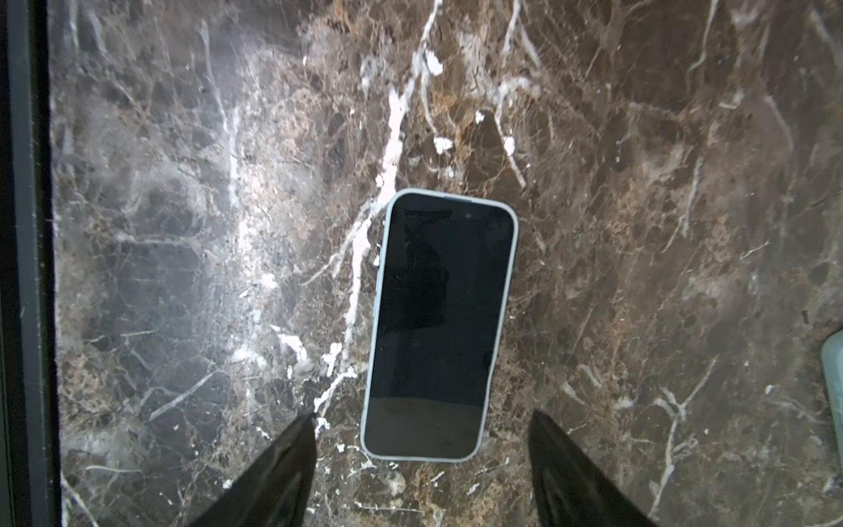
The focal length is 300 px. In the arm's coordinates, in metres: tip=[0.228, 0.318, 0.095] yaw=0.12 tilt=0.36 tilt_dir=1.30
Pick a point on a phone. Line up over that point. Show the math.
Phone: pixel (449, 236)
Spot straight below the gripper: (398, 334)
Error right in the picture ~ 0.029 m
Error up in the picture ~ 0.053 m
Picture right, in the arm's axes = (cos(yaw), sin(yaw)) = (cos(0.12), sin(0.12)) = (0.993, 0.120)
Picture up, in the arm's axes = (-sin(yaw), cos(yaw)) = (-0.120, 0.993)
Move = error right * picture right + error up * picture up = 0.029 * (0.993, 0.120) + 0.053 * (-0.120, 0.993) = (0.022, 0.056) m
Goal = tip + move = (0.228, 0.318) + (0.022, 0.056) = (0.250, 0.374) m
Length of the move = sqrt(0.022**2 + 0.056**2) = 0.060 m
Lined up to begin with (within 0.02 m)? 0.060 >= 0.02, so no
